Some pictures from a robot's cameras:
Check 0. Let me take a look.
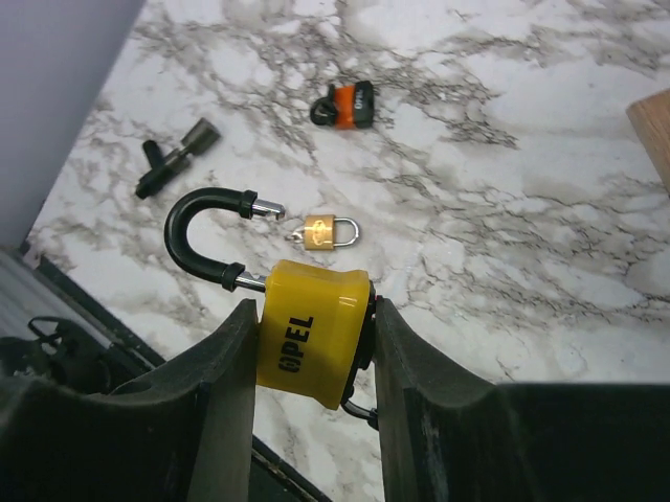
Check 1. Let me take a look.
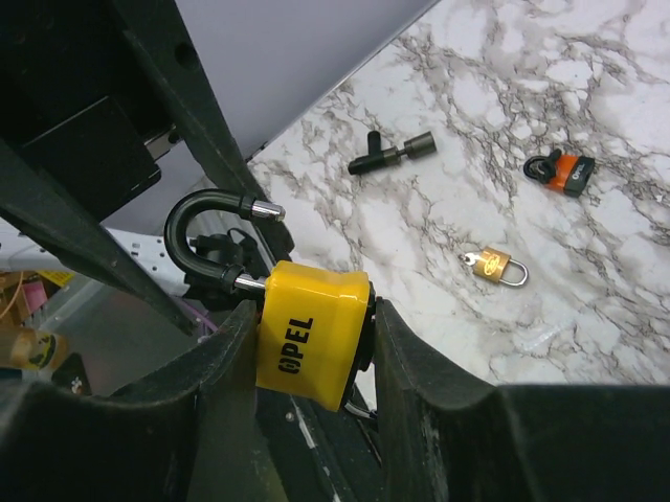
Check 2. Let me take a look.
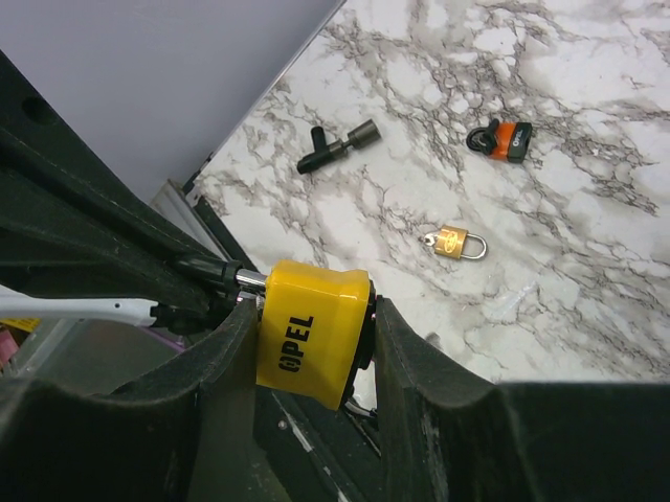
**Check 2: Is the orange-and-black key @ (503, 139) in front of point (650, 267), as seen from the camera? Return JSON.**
{"result": false}

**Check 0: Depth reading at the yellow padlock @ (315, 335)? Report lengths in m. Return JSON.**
{"result_m": 0.136}

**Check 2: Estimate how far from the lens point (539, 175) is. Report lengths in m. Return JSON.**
{"result_m": 0.471}

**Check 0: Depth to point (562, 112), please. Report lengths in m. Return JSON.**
{"result_m": 0.368}

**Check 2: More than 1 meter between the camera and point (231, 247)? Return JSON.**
{"result": false}

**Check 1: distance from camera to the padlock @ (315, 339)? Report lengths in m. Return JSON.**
{"result_m": 0.136}

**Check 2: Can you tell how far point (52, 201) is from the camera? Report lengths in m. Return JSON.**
{"result_m": 0.128}

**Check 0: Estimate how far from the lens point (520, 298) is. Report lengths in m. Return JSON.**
{"result_m": 0.359}

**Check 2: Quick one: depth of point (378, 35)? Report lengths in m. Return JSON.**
{"result_m": 0.623}

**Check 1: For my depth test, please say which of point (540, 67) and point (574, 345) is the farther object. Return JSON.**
{"result": "point (540, 67)"}

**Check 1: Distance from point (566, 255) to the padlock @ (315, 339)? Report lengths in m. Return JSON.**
{"result_m": 0.414}

